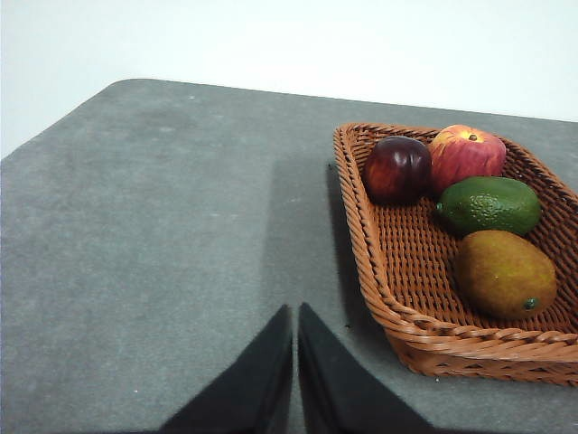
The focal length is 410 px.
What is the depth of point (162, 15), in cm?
63.1
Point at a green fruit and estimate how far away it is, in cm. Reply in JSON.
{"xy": [488, 204], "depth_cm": 32.7}
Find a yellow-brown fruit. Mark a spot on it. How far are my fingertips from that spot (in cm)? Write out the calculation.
Where the fingertips would meet: at (299, 315), depth: about 12.3 cm
Yellow-brown fruit: at (505, 274), depth: about 25.5 cm
Ahead = object depth - fingertip depth = 25.5 - 12.3 = 13.2 cm
Right of the fingertips: about 12.8 cm
Down from the fingertips: about 0.6 cm
Distance = sqrt(ahead^2 + right^2 + down^2) = sqrt(13.2^2 + 12.8^2 + 0.6^2) = 18.4 cm
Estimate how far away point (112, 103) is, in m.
0.583
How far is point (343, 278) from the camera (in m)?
0.314
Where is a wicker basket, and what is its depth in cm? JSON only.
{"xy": [397, 272], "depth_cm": 31.1}
